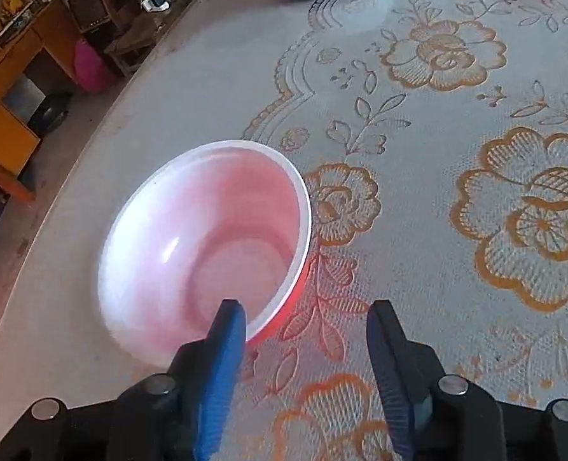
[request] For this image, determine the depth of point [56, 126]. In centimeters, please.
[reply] 240.0 cm
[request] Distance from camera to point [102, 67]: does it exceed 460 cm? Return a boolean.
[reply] false
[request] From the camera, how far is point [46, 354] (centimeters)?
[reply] 24.8 cm
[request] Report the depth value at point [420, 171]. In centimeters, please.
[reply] 20.3 cm
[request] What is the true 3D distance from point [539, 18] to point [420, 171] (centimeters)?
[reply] 17.9 cm
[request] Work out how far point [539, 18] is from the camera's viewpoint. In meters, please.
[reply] 0.221 m
